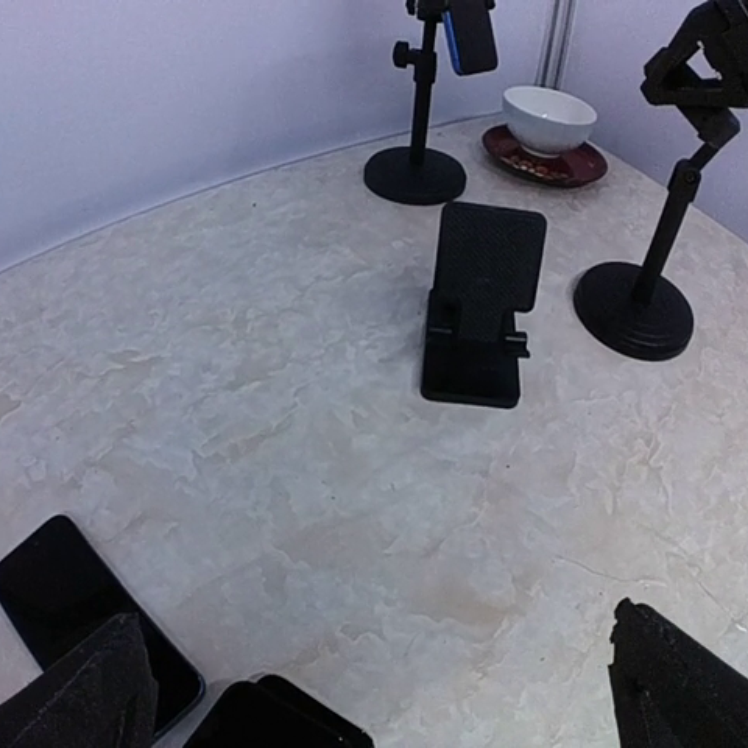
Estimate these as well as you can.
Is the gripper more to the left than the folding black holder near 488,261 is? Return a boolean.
true

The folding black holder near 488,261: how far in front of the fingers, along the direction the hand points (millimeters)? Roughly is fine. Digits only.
274

